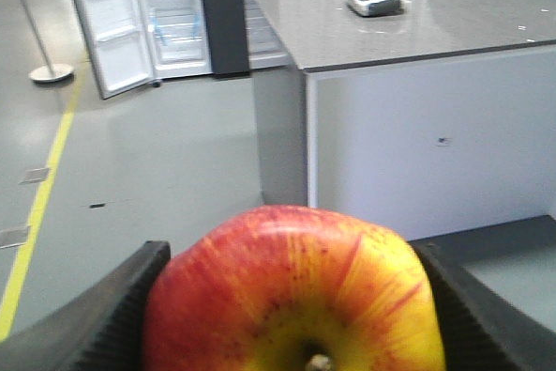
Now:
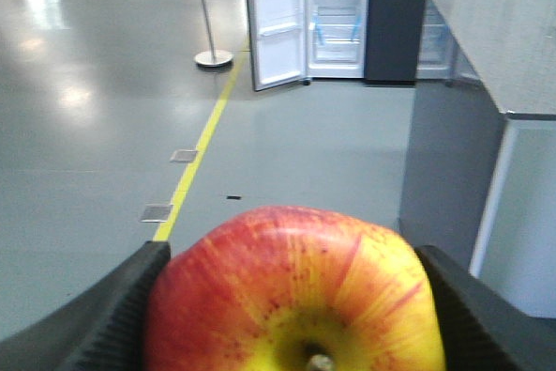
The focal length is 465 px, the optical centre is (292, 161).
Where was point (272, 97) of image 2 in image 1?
[122, 103]
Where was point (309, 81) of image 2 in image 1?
[159, 82]
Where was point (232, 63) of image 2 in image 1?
[73, 75]
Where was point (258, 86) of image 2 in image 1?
[105, 94]
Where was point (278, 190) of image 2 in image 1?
[142, 189]
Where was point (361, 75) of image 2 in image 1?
[209, 71]
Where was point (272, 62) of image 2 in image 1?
[115, 67]
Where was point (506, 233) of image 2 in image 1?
[332, 171]
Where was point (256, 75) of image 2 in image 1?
[101, 83]
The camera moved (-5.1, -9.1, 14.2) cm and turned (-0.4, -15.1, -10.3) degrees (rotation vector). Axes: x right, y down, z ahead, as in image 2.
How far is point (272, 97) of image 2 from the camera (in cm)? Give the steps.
In image 1: (122, 103)
Lens distortion: small
With the camera's turn undone = (122, 103) rotated by (0.4, 15.1, 10.3) degrees = (263, 86)
Shift in y = 86 - 97 = -11 px
Pixels from centre = 86 - 161 = -75 px
Depth = (focal length * move down - pixels from centre * move ahead) / shift = (465 * (-9.1) - (-75) * 14.2) / (-11) = (-4231.5 - (-1065)) / (-11) = -3166.5 / (-11) = 287.9 cm
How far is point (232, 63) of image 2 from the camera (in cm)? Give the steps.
In image 1: (73, 75)
Lens distortion: small
With the camera's turn undone = (73, 75) rotated by (0.4, 15.1, 10.3) degrees = (225, 54)
Shift in y = 54 - 63 = -9 px, too small to triangulate
Estimated depth ~ 341.0 cm
